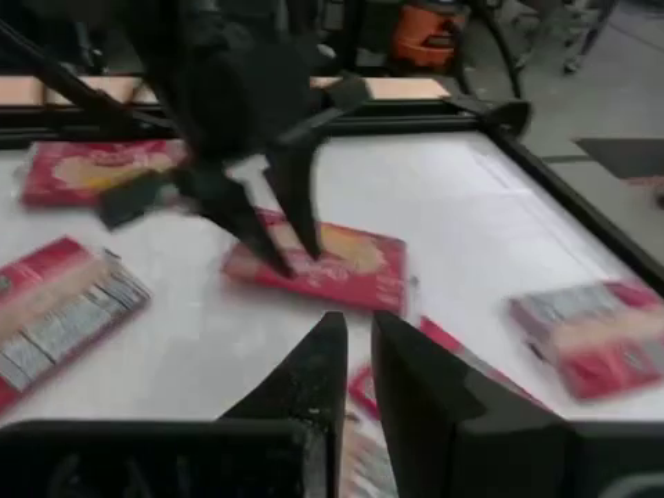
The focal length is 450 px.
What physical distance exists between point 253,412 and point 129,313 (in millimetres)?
315

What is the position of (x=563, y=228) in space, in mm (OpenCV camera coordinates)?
(270, -23, 535)

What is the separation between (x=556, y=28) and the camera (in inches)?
147.37

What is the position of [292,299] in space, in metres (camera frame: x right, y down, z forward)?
(-0.034, 0.043, 0.382)

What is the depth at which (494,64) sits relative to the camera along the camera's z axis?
344.2 cm

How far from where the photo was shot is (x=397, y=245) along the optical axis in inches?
17.13

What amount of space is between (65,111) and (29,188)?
135mm

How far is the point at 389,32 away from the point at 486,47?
100.0 centimetres

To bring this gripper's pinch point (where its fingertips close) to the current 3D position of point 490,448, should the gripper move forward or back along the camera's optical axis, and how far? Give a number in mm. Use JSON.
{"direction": "back", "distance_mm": 60}

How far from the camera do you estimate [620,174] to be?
8.413ft

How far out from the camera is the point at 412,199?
523 mm

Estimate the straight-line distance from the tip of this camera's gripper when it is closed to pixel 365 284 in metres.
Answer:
0.28

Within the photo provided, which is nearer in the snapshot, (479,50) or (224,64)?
(224,64)

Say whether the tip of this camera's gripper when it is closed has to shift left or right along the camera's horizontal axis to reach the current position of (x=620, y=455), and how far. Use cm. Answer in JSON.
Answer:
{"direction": "right", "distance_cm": 1.7}

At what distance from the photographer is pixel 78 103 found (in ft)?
1.50

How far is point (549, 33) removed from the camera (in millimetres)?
3826

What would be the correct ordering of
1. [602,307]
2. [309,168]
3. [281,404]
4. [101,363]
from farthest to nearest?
1. [602,307]
2. [101,363]
3. [309,168]
4. [281,404]

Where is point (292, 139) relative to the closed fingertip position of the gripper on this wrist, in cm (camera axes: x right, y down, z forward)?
(-2.8, -8.3, 14.9)

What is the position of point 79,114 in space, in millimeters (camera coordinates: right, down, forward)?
(-286, -153, 493)

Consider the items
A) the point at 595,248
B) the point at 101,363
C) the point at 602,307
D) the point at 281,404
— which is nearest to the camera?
the point at 281,404

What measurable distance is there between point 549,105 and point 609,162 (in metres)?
0.70

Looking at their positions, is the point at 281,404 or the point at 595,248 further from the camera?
the point at 595,248

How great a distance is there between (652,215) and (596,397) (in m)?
2.42

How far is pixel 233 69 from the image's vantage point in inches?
7.96

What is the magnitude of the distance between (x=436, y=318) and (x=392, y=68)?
9.652ft

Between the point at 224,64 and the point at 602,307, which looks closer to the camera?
the point at 224,64

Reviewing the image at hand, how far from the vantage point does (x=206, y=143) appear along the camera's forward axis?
240mm
